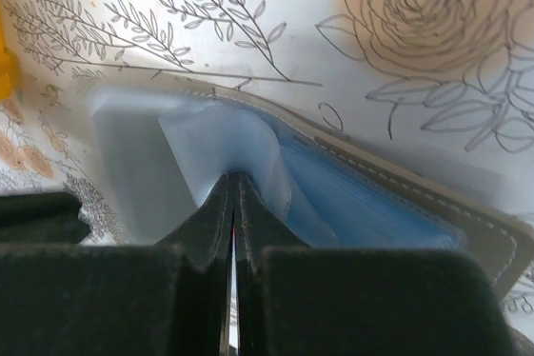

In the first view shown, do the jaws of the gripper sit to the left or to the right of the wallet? right
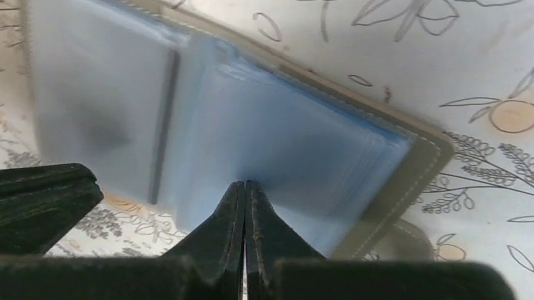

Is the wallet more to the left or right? left
